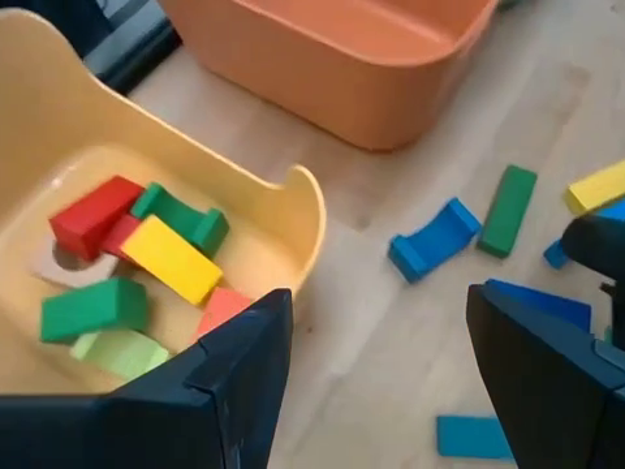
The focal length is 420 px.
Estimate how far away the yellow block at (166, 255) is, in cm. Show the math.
Real size: about 6.1 cm
Edge pixels: (135, 230), (209, 291)
Size in pixels = sqrt((209 - 135)^2 + (291 - 230)^2) = 96 px
Distance from the camera = focal length * real size / size in pixels = 420 * 6.1 / 96 = 26.7 cm
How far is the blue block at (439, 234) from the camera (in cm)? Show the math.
Real size: about 6.5 cm
Edge pixels: (396, 265), (471, 212)
Size in pixels = sqrt((471 - 396)^2 + (265 - 212)^2) = 92 px
Distance from the camera = focal length * real size / size in pixels = 420 * 6.5 / 92 = 29.7 cm
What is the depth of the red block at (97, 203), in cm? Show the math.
Real size: about 6.3 cm
Edge pixels: (65, 249), (116, 176)
Size in pixels = sqrt((116 - 65)^2 + (249 - 176)^2) = 89 px
Distance from the camera = focal length * real size / size in pixels = 420 * 6.3 / 89 = 29.7 cm
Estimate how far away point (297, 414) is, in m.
0.28
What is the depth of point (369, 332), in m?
0.30
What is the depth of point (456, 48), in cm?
24.2
